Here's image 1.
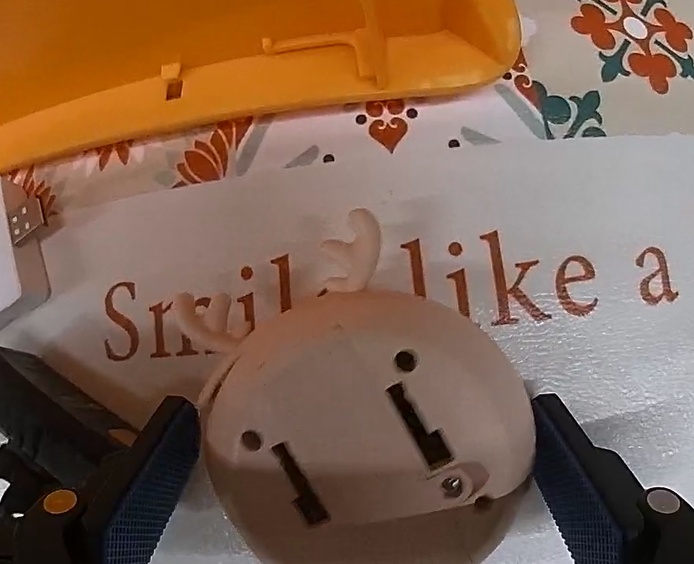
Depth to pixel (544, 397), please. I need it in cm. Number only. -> 10.5
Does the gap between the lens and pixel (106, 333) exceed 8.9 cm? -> yes
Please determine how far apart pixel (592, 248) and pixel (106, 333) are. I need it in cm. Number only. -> 14.7
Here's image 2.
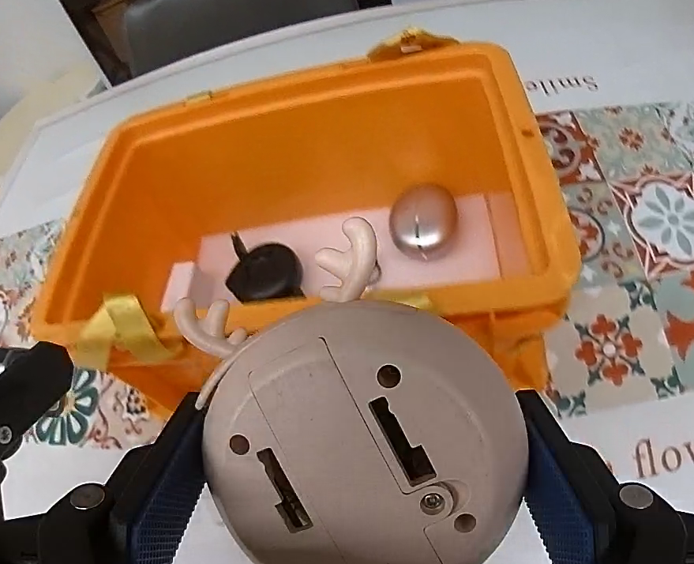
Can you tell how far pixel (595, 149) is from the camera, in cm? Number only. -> 39.8
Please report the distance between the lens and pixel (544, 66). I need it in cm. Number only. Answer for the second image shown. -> 47.9
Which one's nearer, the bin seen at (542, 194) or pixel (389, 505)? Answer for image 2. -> pixel (389, 505)
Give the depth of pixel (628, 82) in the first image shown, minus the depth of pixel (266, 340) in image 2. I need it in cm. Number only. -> 3.0
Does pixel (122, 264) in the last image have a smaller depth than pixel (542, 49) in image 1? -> no
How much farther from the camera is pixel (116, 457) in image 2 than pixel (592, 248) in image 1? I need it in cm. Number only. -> 22.9
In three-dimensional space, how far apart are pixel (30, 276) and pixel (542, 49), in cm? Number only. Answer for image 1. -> 18.2
